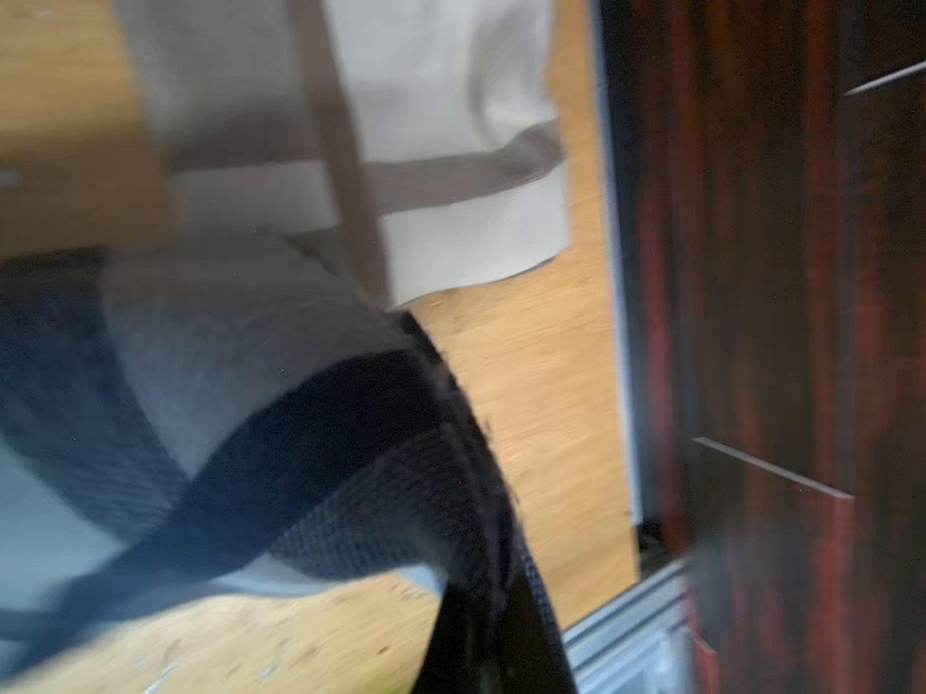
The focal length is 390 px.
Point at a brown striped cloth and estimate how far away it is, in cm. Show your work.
Position in the image: (353, 126)
Opposite edges: (165, 152), (562, 152)
Span in pixels = 562 − 165 = 397 px
Physical span ≈ 23.9 cm
Depth = focal length × physical span / span in pixels = 390 × 23.9 / 397 = 23.5 cm
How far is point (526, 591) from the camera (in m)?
0.073
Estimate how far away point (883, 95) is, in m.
0.197
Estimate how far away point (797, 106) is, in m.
0.230
